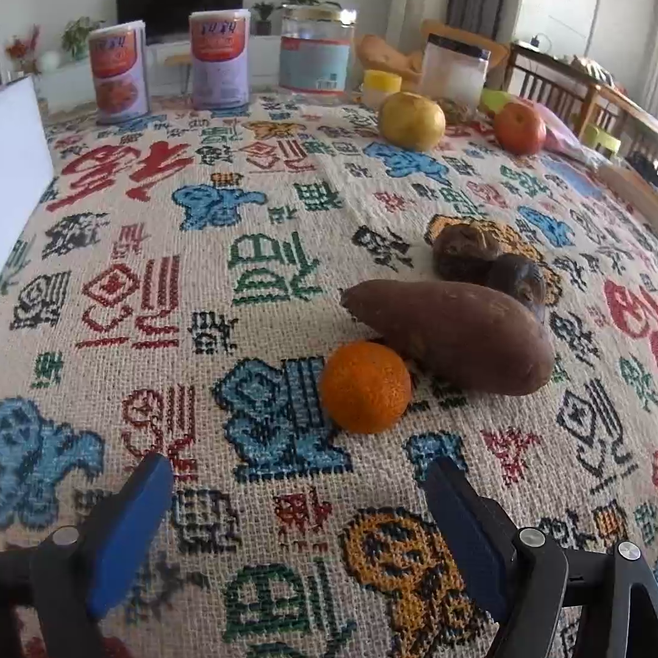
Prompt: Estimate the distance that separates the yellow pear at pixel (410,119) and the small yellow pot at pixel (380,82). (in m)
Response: 0.15 m

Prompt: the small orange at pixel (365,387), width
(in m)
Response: 0.03 m

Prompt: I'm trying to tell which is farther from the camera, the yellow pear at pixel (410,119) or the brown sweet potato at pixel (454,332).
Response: The yellow pear

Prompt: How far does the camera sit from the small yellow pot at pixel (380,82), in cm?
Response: 35 cm

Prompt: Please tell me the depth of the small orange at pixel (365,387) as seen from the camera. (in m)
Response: 0.12 m

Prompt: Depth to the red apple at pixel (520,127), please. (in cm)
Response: 31 cm

